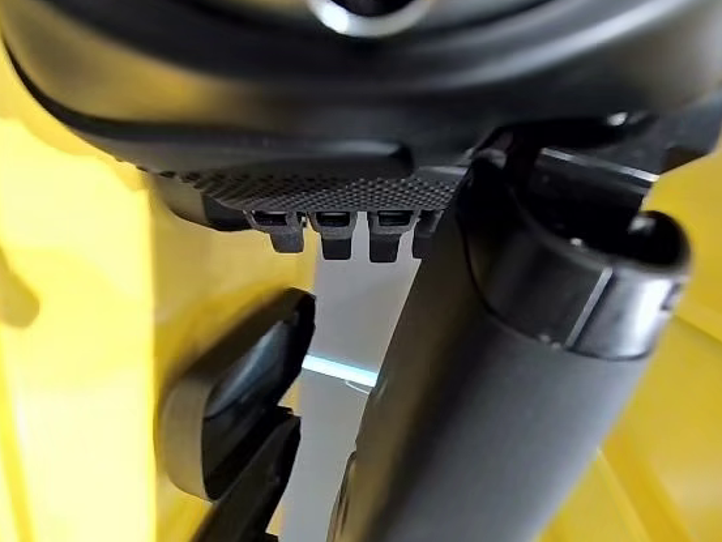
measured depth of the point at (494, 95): 5 cm
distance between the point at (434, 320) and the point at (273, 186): 4 cm
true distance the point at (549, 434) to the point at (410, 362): 3 cm
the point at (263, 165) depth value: 7 cm
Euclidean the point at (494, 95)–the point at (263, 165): 4 cm
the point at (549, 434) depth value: 7 cm
